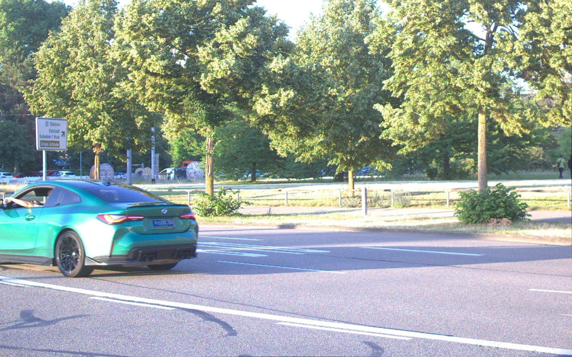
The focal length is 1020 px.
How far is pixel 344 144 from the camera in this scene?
3844 centimetres

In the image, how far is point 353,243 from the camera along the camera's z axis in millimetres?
22380

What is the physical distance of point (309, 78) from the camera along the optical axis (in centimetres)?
3315

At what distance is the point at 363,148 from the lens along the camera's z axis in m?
38.0

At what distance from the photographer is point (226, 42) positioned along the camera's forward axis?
106 ft

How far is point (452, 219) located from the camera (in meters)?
29.9

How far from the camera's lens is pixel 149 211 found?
45.7ft

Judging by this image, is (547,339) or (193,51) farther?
(193,51)

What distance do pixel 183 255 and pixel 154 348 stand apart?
529 cm

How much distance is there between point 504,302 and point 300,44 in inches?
871

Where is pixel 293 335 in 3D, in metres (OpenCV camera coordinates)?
(0.08, 1.50, 9.58)

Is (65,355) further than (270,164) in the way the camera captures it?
No

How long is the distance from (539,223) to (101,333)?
18972 mm

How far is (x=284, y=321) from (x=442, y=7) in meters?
15.7

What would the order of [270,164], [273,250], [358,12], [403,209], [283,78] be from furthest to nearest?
1. [270,164]
2. [358,12]
3. [403,209]
4. [283,78]
5. [273,250]

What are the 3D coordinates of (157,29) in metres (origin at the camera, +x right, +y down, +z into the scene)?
(-3.90, -4.45, 31.44)

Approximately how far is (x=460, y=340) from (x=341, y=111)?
24400 millimetres

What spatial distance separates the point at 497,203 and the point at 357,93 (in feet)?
43.2

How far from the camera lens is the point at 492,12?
24.6m

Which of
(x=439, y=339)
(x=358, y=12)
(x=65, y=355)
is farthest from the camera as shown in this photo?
(x=358, y=12)

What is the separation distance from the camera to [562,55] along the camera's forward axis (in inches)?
1047

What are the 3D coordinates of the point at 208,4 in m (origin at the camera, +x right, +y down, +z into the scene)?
(-2.62, -5.89, 35.56)

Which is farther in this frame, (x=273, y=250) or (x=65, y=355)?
(x=273, y=250)
